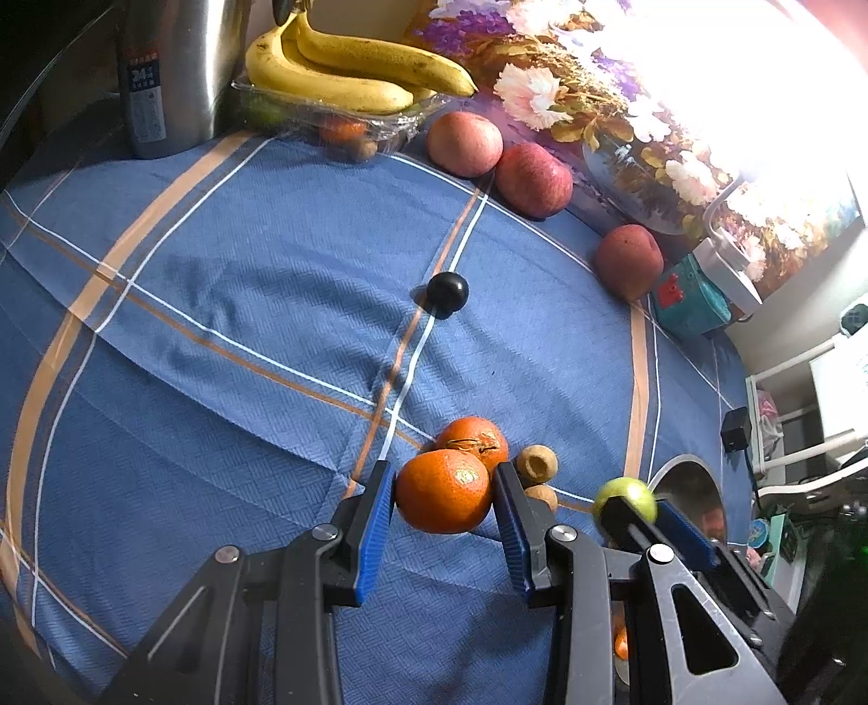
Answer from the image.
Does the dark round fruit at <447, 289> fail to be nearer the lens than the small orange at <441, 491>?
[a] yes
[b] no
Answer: a
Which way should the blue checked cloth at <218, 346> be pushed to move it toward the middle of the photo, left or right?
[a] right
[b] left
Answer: a
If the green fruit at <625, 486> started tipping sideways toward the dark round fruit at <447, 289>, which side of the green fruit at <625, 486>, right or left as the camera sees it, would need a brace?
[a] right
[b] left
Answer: b
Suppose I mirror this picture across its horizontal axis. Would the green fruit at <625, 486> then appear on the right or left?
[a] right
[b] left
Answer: a
